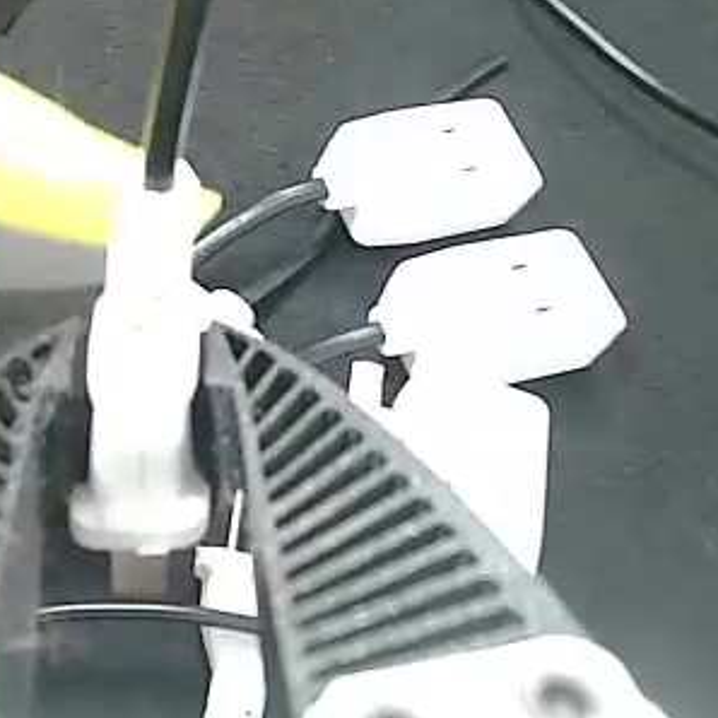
Question: The white plug at (444, 169) width in centimeters? Round it. Write numbers in words.
Answer: three centimetres

